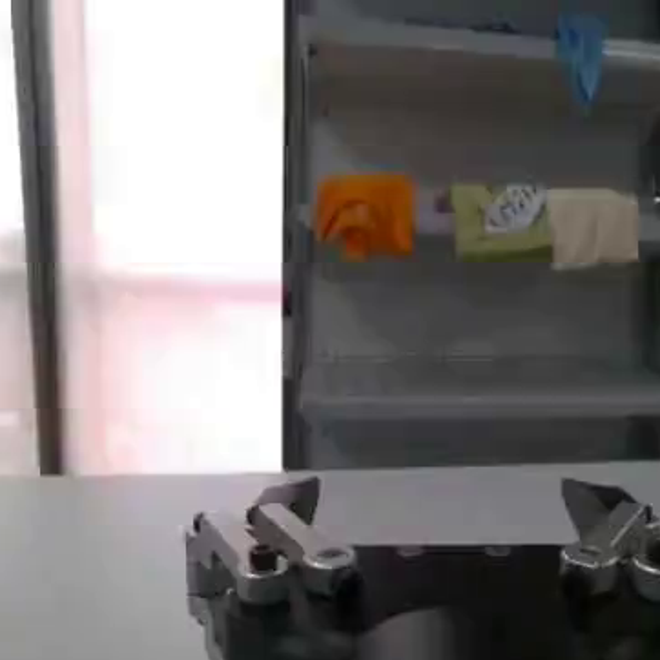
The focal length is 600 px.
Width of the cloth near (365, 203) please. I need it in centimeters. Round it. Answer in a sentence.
From the image, the width of the cloth near (365, 203) is estimated at 18 centimeters.
